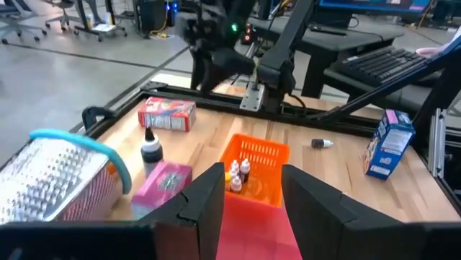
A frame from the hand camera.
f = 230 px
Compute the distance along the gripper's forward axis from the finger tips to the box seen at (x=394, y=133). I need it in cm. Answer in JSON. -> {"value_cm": 29.6}
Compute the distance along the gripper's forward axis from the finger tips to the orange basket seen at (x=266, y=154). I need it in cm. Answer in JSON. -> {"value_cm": 32.6}
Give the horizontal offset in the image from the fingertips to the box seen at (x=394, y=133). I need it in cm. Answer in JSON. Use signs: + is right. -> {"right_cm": 28.0}
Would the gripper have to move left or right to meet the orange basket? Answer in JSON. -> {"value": "right"}
